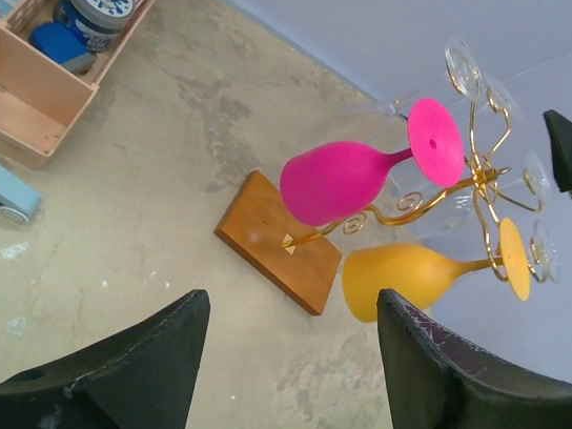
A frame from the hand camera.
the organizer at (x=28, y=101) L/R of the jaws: Left.
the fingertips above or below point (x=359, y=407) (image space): Above.
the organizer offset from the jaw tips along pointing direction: 29.3 centimeters.
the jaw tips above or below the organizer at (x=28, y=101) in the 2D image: Below.
